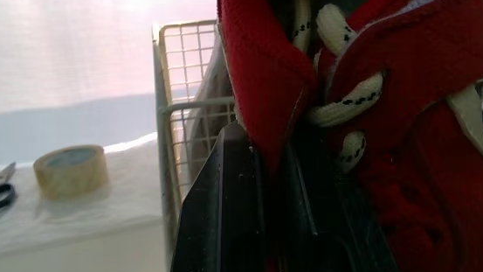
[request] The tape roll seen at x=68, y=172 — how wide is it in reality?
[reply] 4.1 inches
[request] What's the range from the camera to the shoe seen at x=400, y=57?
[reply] 2.9 inches
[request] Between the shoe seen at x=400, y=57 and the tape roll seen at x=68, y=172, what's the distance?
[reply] 20.5 inches
